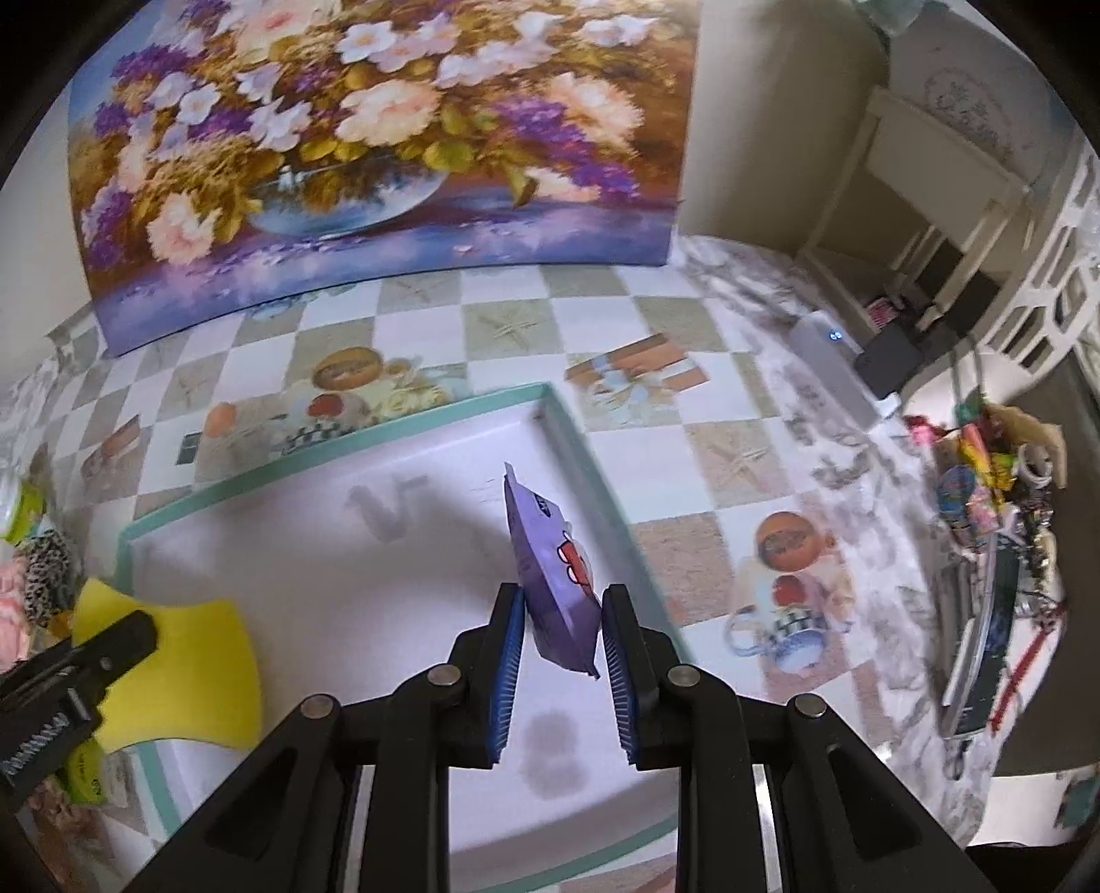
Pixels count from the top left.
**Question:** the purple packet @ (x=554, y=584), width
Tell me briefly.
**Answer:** About 2.1 centimetres, judging by the image.

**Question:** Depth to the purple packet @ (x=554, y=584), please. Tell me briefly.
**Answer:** 11.3 centimetres.

